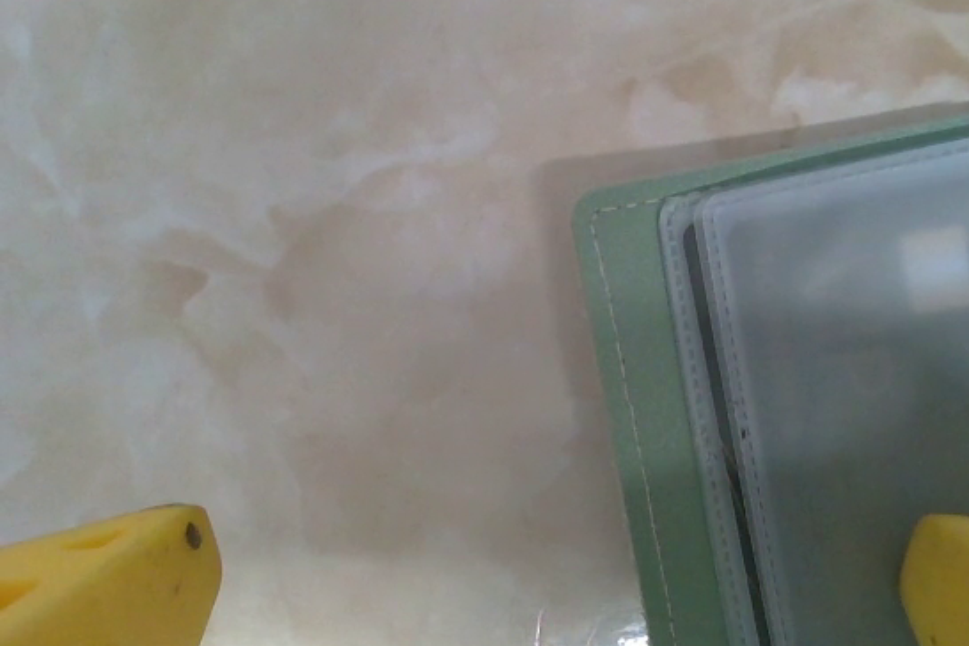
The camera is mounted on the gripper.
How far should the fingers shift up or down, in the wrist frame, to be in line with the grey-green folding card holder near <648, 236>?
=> 3.4 cm up
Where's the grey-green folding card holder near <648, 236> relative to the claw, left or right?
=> Right
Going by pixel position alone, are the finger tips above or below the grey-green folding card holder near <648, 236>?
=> Below
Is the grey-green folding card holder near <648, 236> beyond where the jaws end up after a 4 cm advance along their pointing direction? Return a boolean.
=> False
